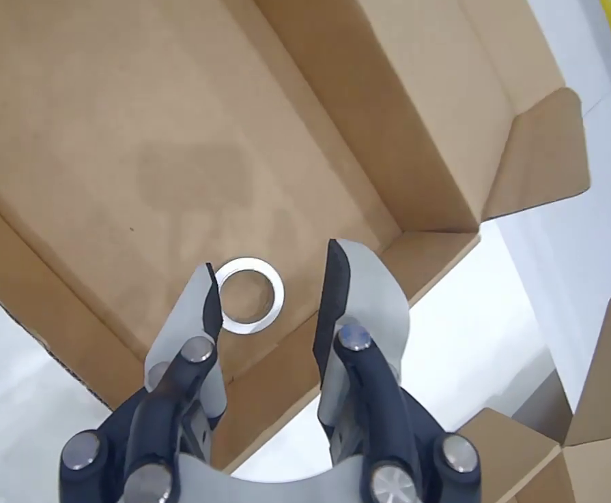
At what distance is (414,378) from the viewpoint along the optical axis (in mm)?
288

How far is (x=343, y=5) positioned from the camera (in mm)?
176

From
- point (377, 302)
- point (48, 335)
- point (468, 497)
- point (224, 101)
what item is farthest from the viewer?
point (224, 101)

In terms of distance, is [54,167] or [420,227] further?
[420,227]

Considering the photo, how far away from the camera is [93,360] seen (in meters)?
0.165

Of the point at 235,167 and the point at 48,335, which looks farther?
the point at 235,167

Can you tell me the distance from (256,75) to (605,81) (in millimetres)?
1549

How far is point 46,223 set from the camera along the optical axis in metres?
0.187

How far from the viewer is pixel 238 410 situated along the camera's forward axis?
8.24 inches

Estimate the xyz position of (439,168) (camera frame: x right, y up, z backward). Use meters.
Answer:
(0.080, 0.047, -0.201)

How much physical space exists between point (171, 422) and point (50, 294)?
152 millimetres

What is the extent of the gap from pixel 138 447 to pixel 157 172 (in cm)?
18.7

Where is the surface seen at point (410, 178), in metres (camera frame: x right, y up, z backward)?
(0.070, 0.046, -0.224)

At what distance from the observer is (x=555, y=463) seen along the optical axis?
266mm

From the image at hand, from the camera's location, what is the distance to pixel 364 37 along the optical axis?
0.180 m

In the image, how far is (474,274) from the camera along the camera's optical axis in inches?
11.87

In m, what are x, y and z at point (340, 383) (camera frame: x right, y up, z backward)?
(0.008, -0.034, -0.083)

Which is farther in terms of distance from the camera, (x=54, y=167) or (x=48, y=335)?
(x=54, y=167)

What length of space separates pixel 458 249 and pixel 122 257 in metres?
0.216

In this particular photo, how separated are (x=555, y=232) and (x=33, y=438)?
54.72 inches

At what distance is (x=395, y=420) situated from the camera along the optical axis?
0.069 m

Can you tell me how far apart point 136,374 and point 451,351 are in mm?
256

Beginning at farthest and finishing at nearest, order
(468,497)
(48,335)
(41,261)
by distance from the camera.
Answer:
(41,261) → (48,335) → (468,497)
